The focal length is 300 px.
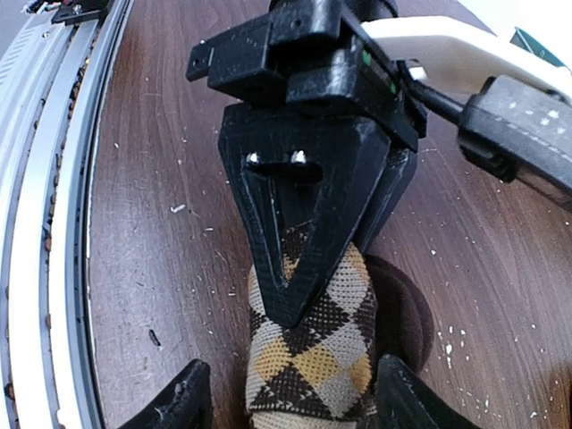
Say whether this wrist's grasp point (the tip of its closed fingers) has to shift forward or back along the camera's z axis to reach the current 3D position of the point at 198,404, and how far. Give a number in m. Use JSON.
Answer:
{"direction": "back", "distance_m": 0.022}

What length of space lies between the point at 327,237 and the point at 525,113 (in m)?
0.07

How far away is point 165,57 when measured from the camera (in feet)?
0.72

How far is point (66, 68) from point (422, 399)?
1.035 ft

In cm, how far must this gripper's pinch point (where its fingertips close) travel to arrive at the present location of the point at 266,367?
1.1

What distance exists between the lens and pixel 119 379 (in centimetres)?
11.0

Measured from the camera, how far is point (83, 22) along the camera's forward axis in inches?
9.14

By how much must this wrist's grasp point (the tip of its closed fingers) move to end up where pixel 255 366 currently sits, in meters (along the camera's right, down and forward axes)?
(-0.014, 0.002, 0.008)

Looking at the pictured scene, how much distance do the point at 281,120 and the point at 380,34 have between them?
1.77 inches

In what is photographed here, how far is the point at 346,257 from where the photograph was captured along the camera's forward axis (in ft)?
0.35

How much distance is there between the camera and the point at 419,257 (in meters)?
0.17

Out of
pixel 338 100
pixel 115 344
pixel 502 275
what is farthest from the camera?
pixel 502 275

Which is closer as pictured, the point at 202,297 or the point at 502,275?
the point at 202,297

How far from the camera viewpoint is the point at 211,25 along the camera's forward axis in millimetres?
255

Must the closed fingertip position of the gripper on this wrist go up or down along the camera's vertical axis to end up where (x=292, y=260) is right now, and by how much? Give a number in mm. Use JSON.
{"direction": "up", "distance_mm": 37}

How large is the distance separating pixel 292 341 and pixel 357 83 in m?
0.09

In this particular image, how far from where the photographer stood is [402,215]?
186 mm

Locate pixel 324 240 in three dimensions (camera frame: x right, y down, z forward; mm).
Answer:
(11, 9, 98)

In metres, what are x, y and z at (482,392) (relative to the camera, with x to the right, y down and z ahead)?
(0.117, 0.110, 0.137)

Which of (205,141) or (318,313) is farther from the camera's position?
(205,141)

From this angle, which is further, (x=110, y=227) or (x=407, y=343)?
(x=110, y=227)

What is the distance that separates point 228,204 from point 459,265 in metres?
0.15

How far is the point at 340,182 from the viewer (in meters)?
0.09

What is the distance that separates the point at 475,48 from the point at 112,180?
0.18 meters

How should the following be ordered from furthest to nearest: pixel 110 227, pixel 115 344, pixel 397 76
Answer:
pixel 110 227, pixel 115 344, pixel 397 76

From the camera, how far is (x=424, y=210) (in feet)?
0.63

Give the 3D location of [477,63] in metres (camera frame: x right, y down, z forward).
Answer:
(0.057, -0.045, 0.073)
